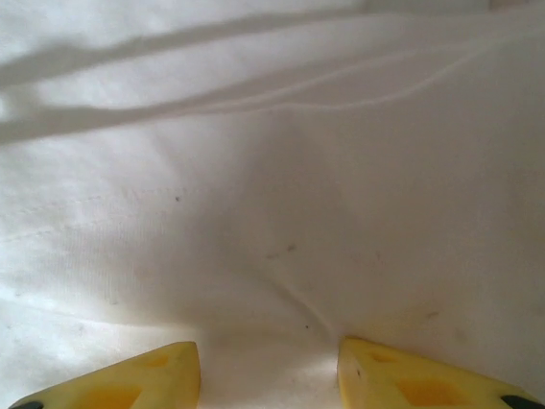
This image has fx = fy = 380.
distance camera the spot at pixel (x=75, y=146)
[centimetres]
~11.6 cm.
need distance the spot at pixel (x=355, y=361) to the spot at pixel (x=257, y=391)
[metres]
~0.035 m.
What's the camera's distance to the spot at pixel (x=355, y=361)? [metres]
~0.078 m.
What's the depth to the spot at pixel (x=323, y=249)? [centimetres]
~9.4 cm.
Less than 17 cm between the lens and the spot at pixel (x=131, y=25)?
Yes.
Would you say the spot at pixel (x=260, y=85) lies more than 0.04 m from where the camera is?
Yes.
